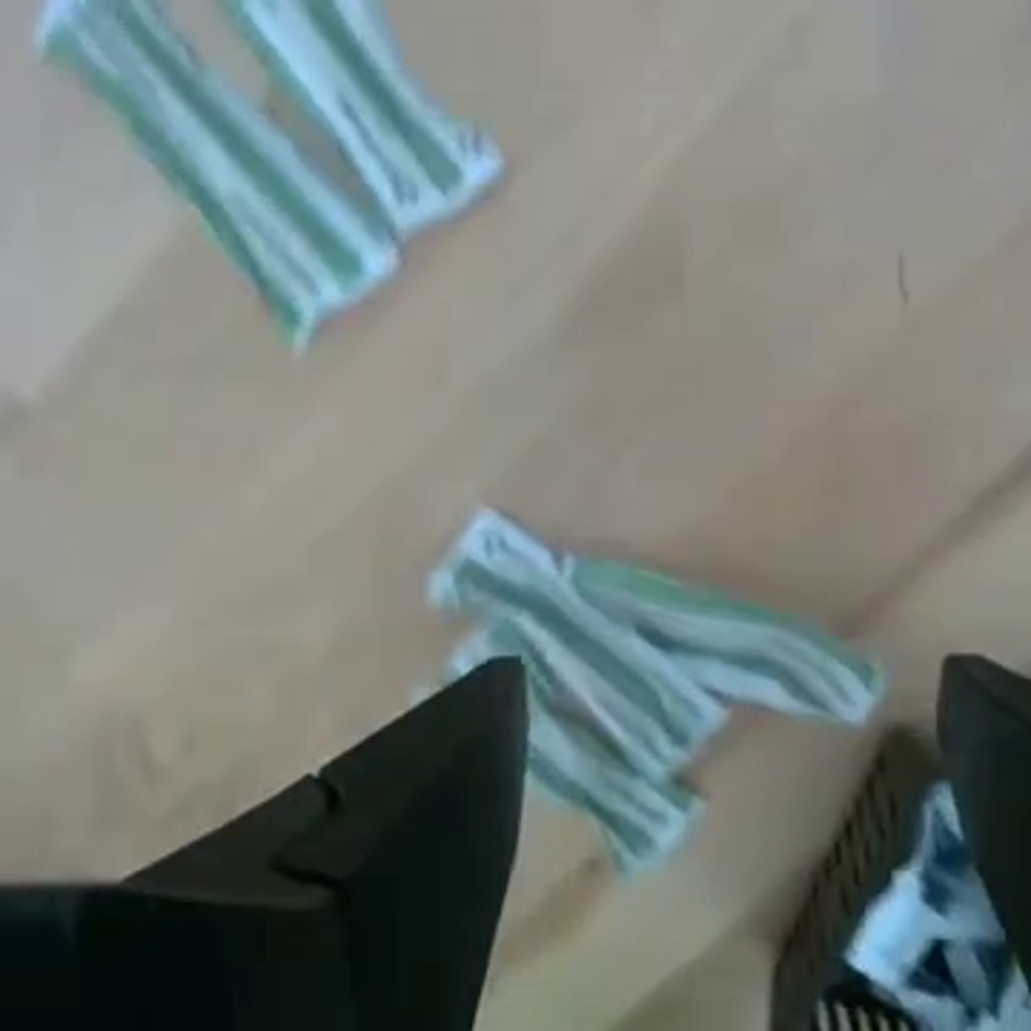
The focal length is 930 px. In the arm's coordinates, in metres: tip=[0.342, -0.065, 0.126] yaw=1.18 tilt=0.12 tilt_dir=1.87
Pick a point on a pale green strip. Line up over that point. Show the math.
Pale green strip: at (296, 233)
Where the gripper would land: (640, 462)
Error right in the image ≈ -0.080 m
Error up in the image ≈ 0.055 m
Image right, in the arm's axes = (cos(yaw), sin(yaw)) = (cos(1.18), sin(1.18)) = (0.381, 0.925)
Image up, in the arm's axes = (-sin(yaw), cos(yaw)) = (-0.925, 0.381)
Move = error right · image right + error up · image up = -0.080 · (0.381, 0.925) + 0.055 · (-0.925, 0.381) = (-0.081, -0.053) m
Goal = tip + move = (0.342, -0.065) + (-0.081, -0.053) = (0.261, -0.118) m
Length of the move = √((-0.081)² + (-0.053)²) = 0.097 m
Lined up before moving (within 0.02 m)? 0.097 ≥ 0.02, so no
